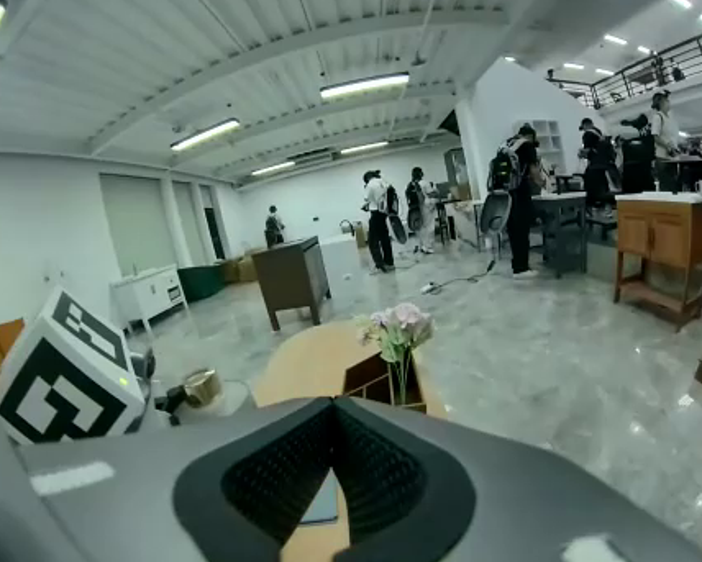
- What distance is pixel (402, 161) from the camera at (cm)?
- 492.4 cm
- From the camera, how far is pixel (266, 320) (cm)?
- 250.1 cm
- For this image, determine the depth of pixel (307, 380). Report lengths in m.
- 0.669 m
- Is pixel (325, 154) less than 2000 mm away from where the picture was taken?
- nope
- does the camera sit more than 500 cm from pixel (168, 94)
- nope
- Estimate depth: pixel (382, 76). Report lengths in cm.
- 250.6 cm
